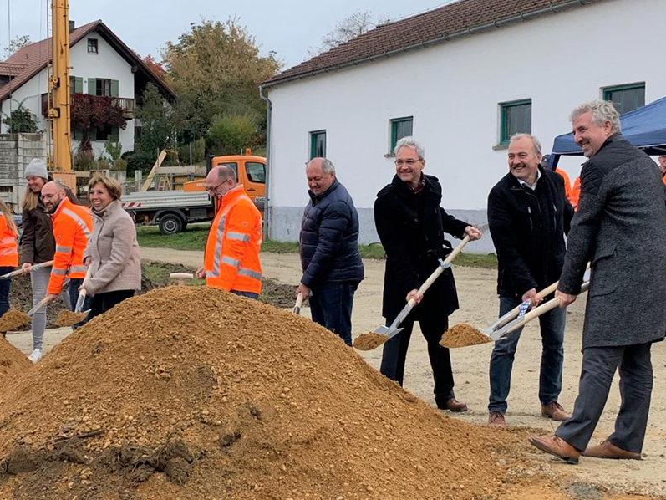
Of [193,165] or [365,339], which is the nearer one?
[365,339]

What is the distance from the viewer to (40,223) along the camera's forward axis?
8372 mm

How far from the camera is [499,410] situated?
18.6 ft

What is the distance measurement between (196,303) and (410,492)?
62.5 inches

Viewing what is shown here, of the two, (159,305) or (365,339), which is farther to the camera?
(365,339)

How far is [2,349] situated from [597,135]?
196 inches

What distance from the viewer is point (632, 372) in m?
4.84

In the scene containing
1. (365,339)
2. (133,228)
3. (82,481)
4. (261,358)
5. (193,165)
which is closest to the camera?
(82,481)

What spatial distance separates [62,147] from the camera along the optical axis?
2328cm

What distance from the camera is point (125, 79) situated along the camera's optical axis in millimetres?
51910

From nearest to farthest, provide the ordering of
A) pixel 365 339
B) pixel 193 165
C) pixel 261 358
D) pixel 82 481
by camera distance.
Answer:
pixel 82 481 < pixel 261 358 < pixel 365 339 < pixel 193 165

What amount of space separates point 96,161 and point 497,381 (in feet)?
144

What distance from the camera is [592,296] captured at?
15.6 ft

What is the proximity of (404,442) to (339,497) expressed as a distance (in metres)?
0.71

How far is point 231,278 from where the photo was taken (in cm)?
621

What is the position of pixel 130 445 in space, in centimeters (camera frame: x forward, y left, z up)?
(394, 94, -90)

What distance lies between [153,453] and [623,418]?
8.72 ft

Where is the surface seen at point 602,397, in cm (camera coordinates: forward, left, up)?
(467, -147, -80)

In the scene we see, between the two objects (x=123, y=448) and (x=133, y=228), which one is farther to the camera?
(x=133, y=228)

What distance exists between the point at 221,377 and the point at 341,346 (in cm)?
107

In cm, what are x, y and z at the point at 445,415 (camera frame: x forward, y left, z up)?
(560, -74, -108)

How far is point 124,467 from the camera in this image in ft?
12.7

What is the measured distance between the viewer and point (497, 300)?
12199 millimetres
